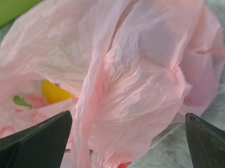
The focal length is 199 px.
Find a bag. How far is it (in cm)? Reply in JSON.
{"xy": [133, 75], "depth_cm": 20.7}
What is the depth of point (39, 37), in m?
0.250
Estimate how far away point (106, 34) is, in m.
0.219
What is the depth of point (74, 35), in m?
0.247
